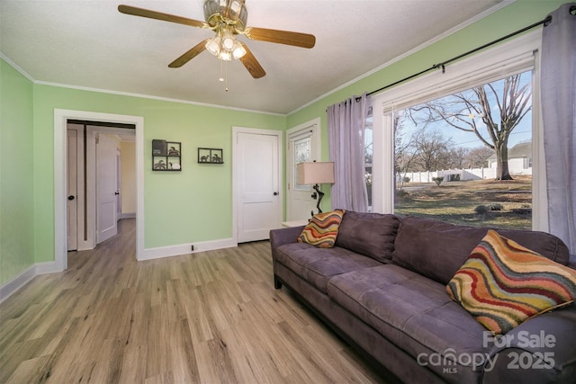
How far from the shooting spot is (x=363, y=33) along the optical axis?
80.1 inches

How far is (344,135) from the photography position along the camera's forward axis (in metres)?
2.93

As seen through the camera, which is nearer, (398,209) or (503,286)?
(503,286)

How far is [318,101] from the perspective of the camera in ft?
11.9

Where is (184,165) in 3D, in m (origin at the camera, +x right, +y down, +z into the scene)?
(-1.70, -0.43, 3.76)

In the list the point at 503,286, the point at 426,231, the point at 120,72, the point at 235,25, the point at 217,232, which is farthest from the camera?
the point at 217,232

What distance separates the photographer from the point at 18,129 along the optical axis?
260 cm

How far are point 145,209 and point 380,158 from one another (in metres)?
3.42

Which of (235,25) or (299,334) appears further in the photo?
(299,334)

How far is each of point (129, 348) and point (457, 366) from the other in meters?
1.99

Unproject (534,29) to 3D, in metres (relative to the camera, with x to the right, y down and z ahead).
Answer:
(1.67, -1.11, 1.55)

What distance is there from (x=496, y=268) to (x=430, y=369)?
2.10 ft

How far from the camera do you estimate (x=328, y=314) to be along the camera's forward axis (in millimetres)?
1677

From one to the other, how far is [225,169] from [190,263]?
1.66 meters

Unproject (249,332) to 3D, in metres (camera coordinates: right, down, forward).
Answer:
(-0.30, 1.11, 1.80)

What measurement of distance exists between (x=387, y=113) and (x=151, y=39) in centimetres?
249

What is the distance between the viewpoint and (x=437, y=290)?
1.43 metres

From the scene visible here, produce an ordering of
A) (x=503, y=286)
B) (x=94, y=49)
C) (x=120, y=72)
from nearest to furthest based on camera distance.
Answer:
1. (x=503, y=286)
2. (x=94, y=49)
3. (x=120, y=72)

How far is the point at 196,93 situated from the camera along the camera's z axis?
3.42 metres

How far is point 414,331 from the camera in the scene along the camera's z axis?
110 centimetres

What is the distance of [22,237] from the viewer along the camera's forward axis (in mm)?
2688

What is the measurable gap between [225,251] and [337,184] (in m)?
2.19
